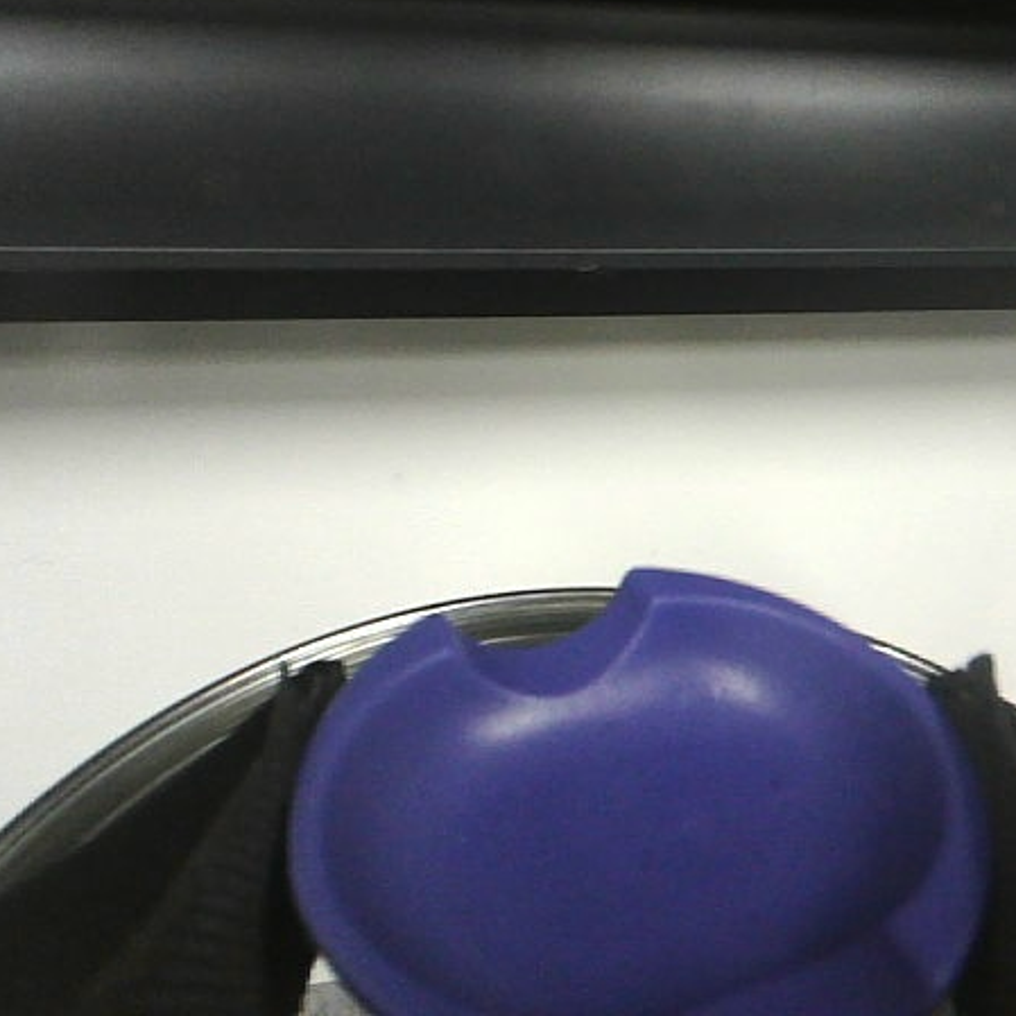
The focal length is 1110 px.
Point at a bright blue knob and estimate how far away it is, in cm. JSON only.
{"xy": [695, 806], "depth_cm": 9.6}
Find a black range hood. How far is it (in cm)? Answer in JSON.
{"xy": [186, 123], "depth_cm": 34.8}
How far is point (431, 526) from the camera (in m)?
0.436
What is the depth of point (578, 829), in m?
0.094
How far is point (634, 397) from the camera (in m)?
0.443
